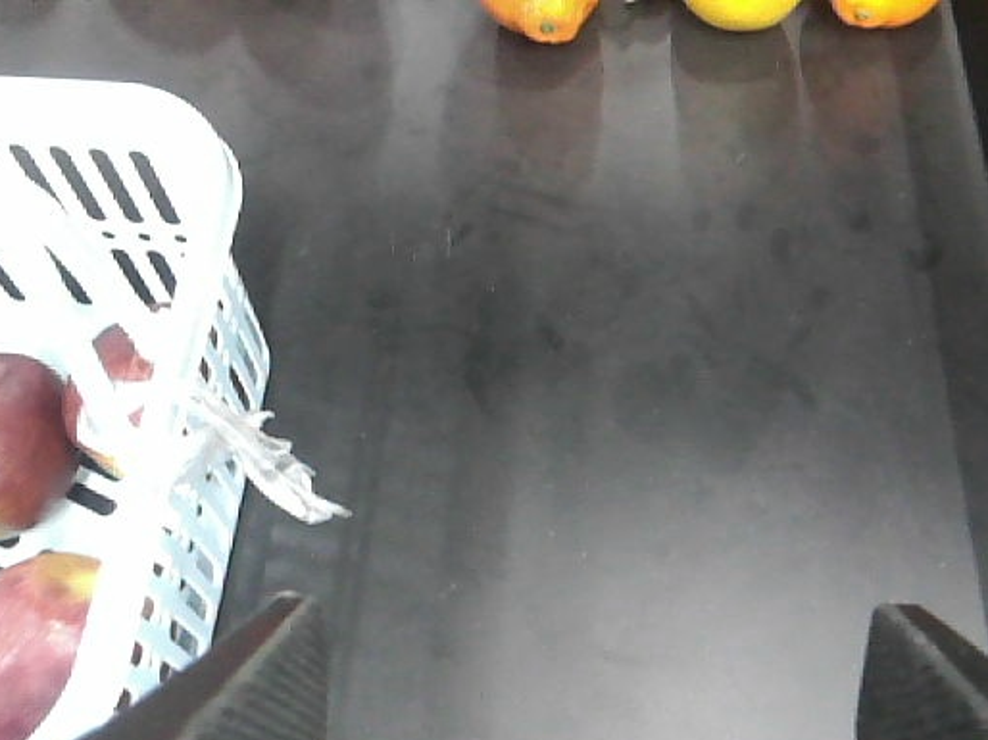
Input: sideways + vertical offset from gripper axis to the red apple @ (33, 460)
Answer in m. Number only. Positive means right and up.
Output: (-0.245, -0.094)
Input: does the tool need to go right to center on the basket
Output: No.
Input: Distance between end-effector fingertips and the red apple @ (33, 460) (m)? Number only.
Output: 0.388
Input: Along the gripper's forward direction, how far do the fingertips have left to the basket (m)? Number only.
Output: 0.339
